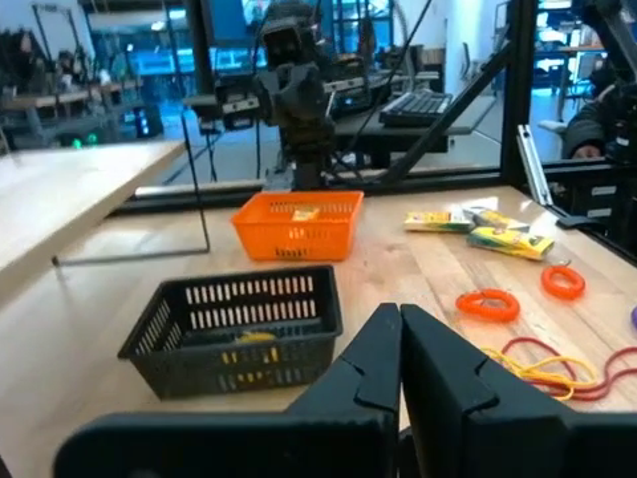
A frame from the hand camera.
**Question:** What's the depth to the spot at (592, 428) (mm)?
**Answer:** 33 mm

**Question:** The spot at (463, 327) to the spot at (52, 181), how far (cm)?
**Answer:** 39.1 cm

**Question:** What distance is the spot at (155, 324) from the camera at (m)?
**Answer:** 0.367 m

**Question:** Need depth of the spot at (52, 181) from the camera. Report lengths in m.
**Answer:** 0.398 m

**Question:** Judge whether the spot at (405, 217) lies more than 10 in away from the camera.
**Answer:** Yes

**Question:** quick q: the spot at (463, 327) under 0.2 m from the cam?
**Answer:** No

